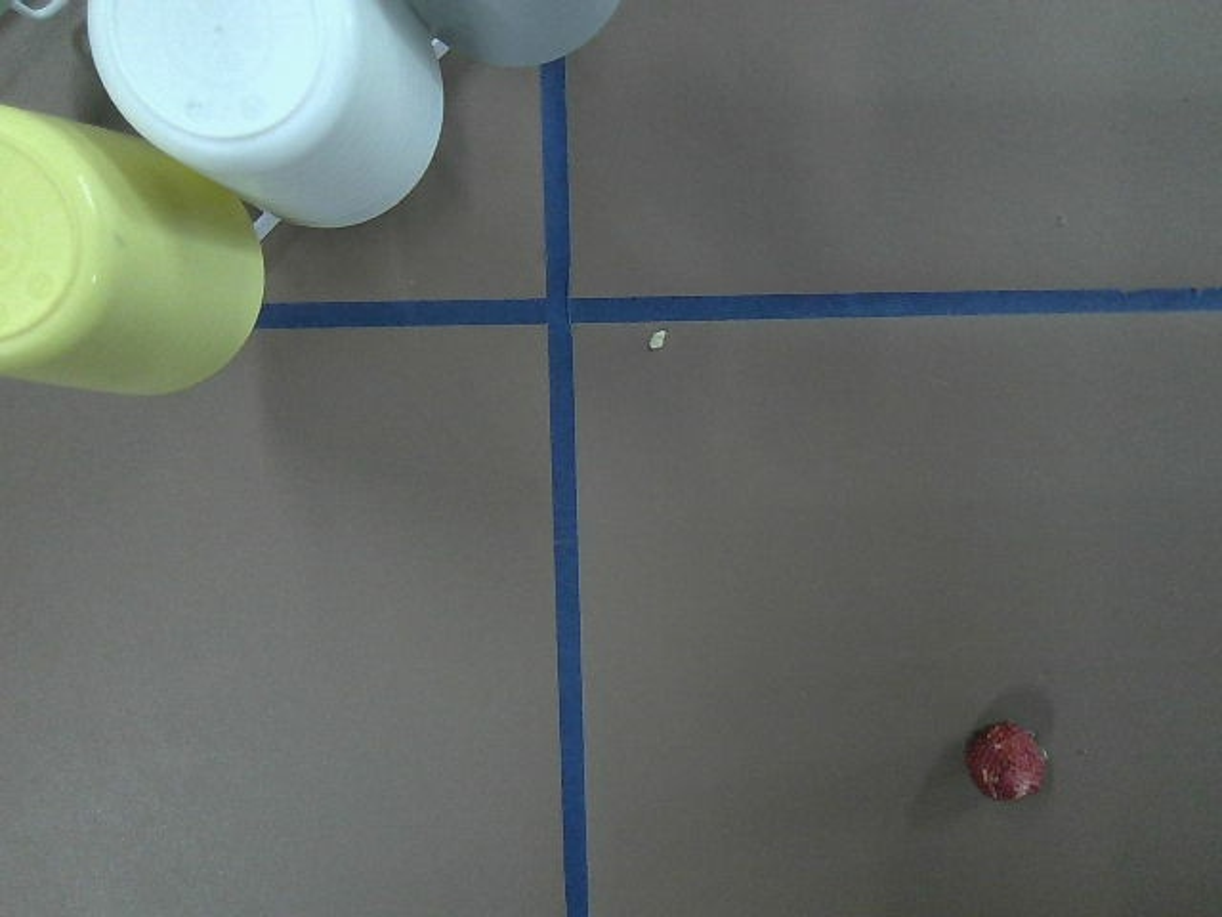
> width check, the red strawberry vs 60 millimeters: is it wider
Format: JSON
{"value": false}
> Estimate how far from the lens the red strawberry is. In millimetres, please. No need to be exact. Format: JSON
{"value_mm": 356}
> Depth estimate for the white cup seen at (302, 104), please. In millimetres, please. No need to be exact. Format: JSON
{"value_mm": 191}
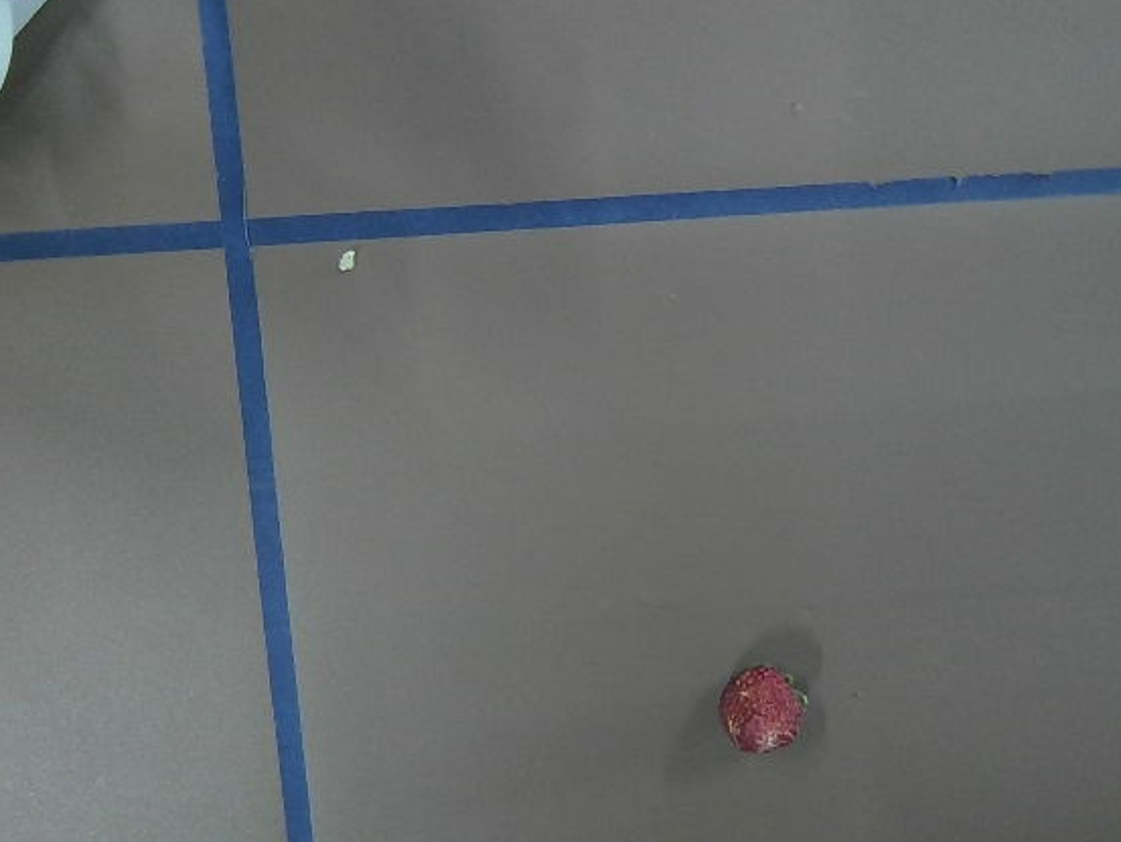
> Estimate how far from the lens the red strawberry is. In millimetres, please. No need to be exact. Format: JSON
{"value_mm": 345}
